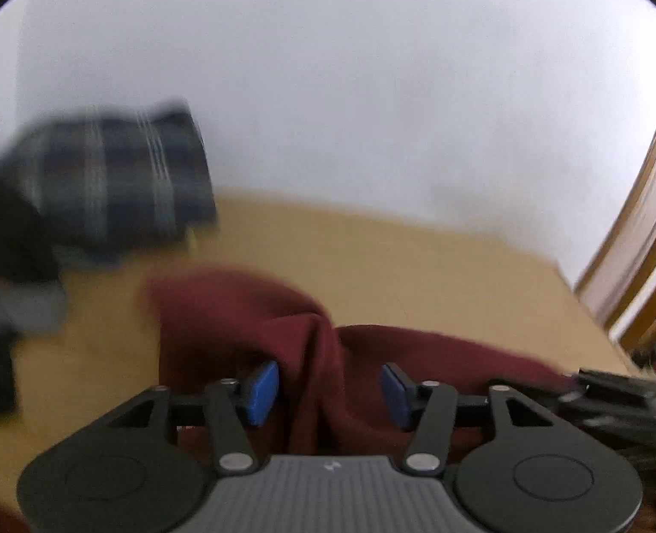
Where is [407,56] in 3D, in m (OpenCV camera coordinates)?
(0.160, -0.443, 0.547)

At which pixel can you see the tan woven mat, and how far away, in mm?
(417, 266), 652 mm

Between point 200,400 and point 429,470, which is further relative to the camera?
point 200,400

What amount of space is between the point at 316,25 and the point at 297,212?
412mm

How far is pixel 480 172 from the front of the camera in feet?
2.465

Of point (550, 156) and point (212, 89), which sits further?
point (550, 156)

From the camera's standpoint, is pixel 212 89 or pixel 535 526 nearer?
pixel 535 526

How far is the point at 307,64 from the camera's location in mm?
542

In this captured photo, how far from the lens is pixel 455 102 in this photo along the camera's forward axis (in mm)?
624

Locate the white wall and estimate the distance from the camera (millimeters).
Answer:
(374, 116), 634 millimeters

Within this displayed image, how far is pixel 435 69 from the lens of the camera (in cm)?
57.0

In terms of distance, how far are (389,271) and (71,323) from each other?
553 mm

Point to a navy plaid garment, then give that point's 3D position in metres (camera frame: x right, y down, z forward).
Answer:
(117,185), at (-0.311, -0.127, 0.389)

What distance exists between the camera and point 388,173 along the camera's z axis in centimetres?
72.8

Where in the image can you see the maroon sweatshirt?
(229, 312)

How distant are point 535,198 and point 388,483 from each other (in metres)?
1.029

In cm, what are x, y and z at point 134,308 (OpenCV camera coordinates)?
(-27.4, 5.4, 38.8)

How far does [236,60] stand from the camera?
0.513 metres

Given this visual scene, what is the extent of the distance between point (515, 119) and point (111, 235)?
905 millimetres

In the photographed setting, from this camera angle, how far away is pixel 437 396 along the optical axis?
0.289 ft

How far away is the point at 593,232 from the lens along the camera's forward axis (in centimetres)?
95.5
